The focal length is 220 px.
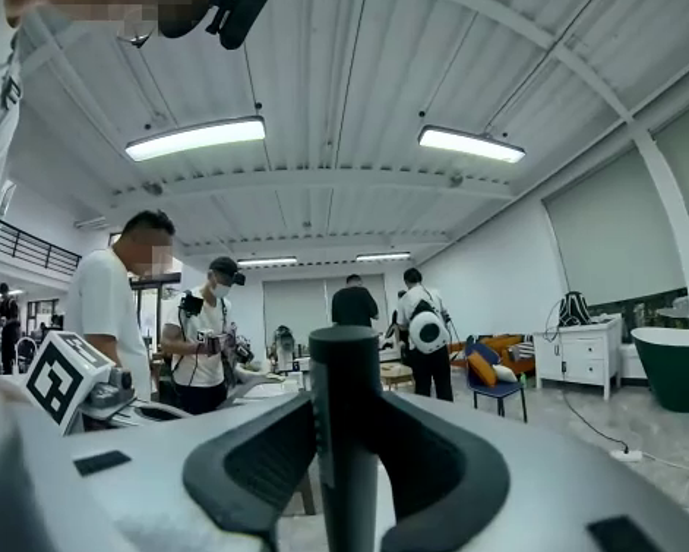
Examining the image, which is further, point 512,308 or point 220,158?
point 512,308

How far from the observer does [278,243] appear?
398.2 cm

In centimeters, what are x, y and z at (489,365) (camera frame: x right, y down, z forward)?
(132.5, 81.7, 171.4)

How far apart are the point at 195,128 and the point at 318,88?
93.0cm

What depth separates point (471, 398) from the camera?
2314 mm

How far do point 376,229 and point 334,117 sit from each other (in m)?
2.520

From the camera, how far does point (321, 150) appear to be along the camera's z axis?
6.650ft

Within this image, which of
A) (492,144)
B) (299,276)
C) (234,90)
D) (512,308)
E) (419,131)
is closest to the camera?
(234,90)

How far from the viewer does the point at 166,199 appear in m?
2.030

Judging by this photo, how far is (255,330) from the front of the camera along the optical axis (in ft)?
14.801

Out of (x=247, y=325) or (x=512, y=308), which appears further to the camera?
(x=247, y=325)

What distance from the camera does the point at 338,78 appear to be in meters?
1.305

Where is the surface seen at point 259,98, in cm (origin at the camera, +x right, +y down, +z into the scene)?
(-65.7, -135.5, 138.3)

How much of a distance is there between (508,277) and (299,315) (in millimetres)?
4069

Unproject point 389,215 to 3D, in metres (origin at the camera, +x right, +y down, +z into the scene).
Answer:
(0.751, -1.002, 3.568)

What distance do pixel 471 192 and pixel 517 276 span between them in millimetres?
1600

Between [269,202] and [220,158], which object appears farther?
[269,202]

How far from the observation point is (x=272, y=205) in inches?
114.68

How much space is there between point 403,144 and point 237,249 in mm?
3301

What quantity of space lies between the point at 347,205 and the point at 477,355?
8.276ft

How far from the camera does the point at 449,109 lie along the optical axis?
5.115ft

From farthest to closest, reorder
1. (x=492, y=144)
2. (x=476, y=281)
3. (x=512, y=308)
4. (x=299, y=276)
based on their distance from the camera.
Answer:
(x=299, y=276) → (x=476, y=281) → (x=512, y=308) → (x=492, y=144)

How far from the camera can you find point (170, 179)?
6.585 feet
